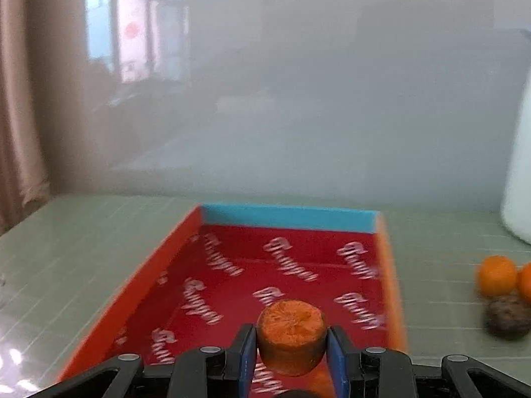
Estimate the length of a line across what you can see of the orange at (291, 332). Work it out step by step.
True size ~ 2.8 cm
Endpoints: (291, 299), (291, 376)
Apparent size = 376 - 299 = 77 px
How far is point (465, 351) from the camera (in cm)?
24.9
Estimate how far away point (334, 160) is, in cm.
50.4
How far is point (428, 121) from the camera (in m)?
0.455
